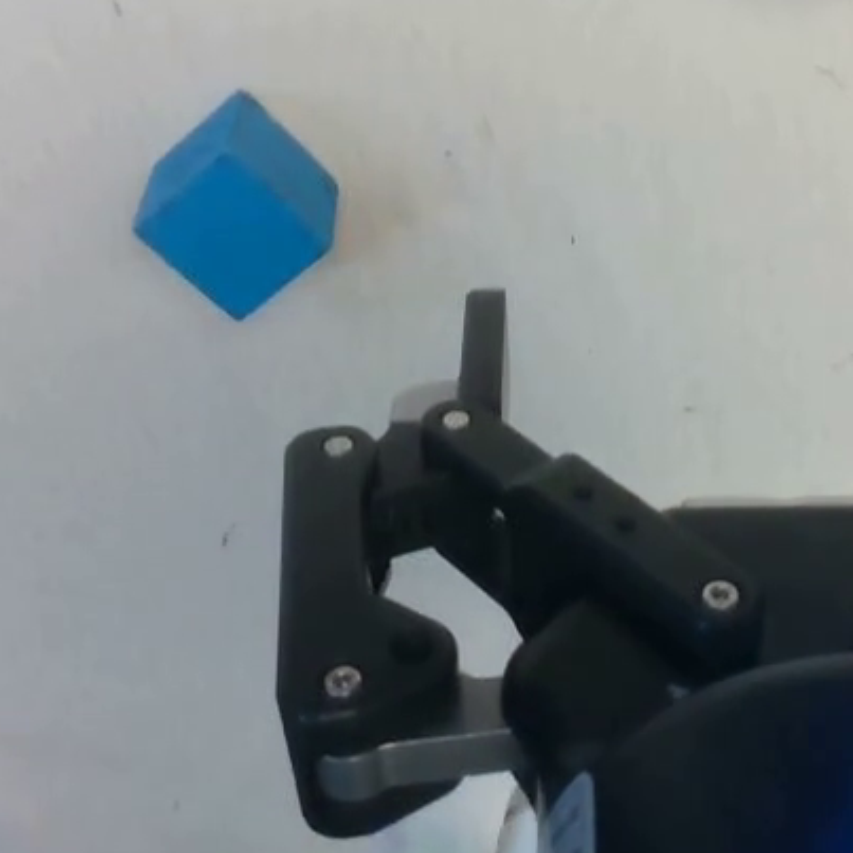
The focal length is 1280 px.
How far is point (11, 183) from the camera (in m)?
0.492
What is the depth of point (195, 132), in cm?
47.9
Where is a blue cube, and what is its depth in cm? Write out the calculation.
Pixel: (236, 206)
Endpoints: (175, 147), (301, 272)
Size in pixels = √((301 − 175)² + (272 − 147)²) = 177 px
True size ≈ 6.6 cm
Distance = focal length × true size ÷ size in pixels = 1280 × 6.6 ÷ 177 = 47.7 cm
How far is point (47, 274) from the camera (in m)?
0.517
